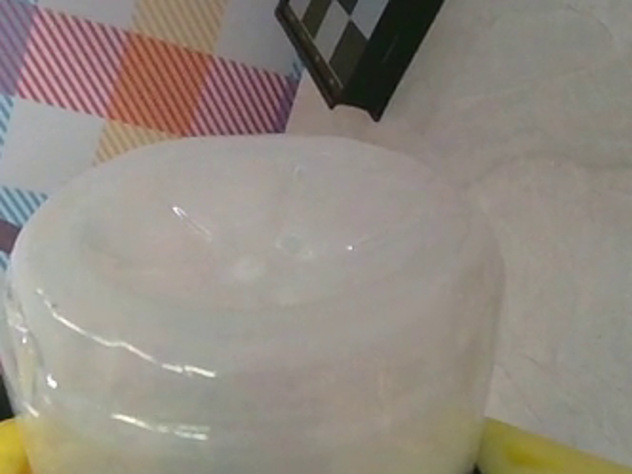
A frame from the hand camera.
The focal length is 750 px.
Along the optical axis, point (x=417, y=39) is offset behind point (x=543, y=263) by 127 mm.
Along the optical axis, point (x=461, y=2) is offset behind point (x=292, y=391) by 444 mm.
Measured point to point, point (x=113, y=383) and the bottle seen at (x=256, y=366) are 13 mm apart.
